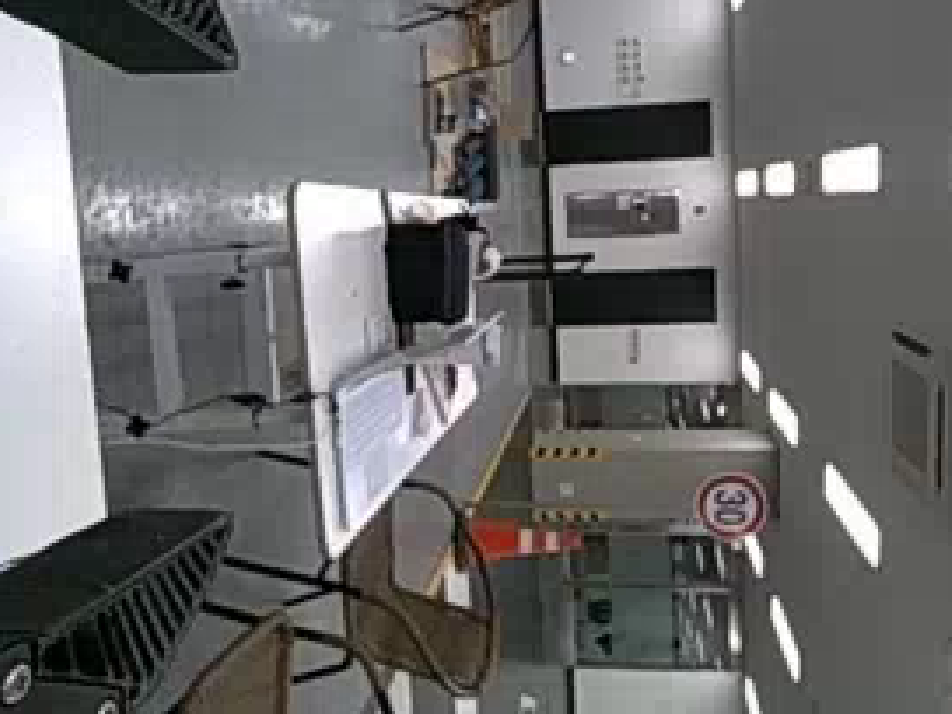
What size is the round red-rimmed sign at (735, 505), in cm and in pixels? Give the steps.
True span ≈ 45.3 cm
Opposite edges: (698, 505), (768, 505)
Span in pixels = 768 - 698 = 70 px
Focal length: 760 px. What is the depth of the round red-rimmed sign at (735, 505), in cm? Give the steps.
Distance = focal length × true span / span in pixels = 760 × 45.3 / 70 = 491.8 cm
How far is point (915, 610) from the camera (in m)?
4.229
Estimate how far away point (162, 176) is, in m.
1.998
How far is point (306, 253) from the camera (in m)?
1.164
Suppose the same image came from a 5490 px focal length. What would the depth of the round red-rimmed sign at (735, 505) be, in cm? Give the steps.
Distance = focal length × true span / span in pixels = 5490 × 45.3 / 70 = 3552.8 cm
